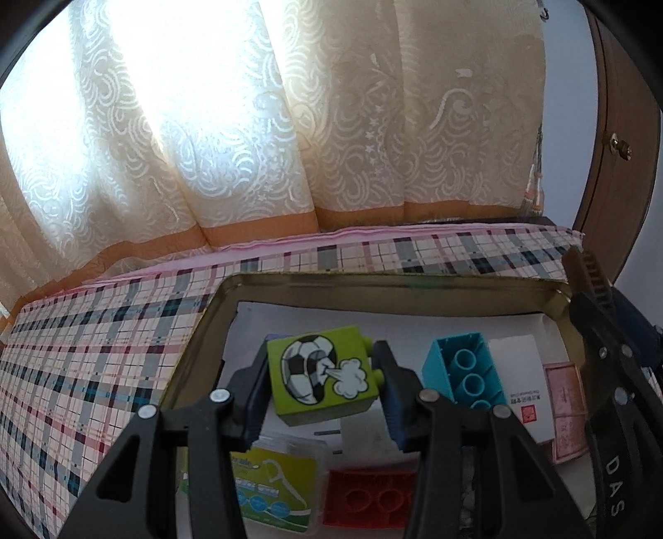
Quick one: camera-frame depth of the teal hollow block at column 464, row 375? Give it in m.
0.115

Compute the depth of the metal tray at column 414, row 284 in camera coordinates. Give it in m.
0.168

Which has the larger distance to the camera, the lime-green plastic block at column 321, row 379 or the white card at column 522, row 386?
white card

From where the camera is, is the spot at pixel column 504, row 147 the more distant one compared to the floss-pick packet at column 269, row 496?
Yes

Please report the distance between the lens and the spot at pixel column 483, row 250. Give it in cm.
25.2

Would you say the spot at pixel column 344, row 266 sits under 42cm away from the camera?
Yes

